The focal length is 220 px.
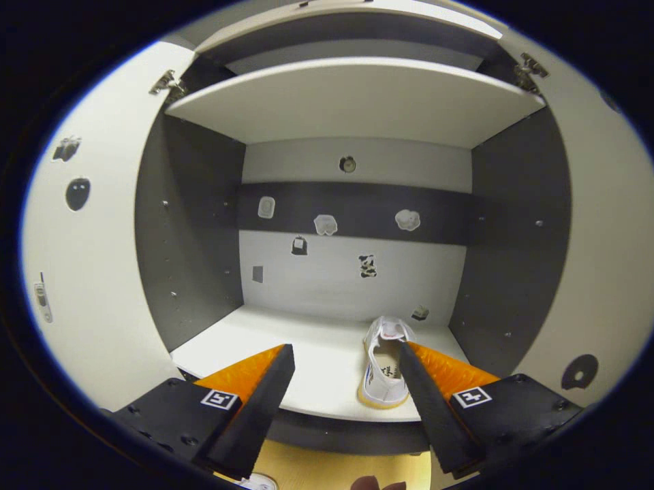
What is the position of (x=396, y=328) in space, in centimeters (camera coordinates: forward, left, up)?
(29.6, -10.4, -14.3)

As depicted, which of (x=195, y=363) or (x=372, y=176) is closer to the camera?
(x=195, y=363)

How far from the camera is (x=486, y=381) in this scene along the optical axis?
0.209ft

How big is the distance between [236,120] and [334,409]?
0.52m

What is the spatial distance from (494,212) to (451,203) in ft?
0.37

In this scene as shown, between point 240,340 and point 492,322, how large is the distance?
0.43 meters

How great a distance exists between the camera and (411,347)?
0.410ft

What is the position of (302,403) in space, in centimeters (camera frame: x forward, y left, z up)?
(21.3, 3.9, -23.2)

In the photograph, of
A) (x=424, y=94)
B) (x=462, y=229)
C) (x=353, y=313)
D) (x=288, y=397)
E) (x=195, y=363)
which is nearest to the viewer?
(x=424, y=94)

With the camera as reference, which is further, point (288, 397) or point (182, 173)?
point (182, 173)

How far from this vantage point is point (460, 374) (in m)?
0.08

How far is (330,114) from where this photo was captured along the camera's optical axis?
0.30 m

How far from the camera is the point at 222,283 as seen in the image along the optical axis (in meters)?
0.43

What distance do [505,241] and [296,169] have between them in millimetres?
414

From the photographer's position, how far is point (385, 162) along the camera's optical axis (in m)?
0.40

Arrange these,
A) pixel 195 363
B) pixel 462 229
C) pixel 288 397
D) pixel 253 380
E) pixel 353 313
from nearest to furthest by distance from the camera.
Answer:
1. pixel 253 380
2. pixel 288 397
3. pixel 195 363
4. pixel 462 229
5. pixel 353 313

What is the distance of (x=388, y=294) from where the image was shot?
0.43 meters

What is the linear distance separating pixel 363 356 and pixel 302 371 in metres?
0.11

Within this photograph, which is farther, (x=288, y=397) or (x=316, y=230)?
(x=316, y=230)

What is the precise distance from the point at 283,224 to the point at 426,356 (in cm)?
40.1

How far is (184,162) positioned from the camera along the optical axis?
282 mm

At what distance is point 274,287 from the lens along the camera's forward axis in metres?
0.48

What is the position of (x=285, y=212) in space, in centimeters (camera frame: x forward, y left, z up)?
(45.1, 8.7, 7.7)
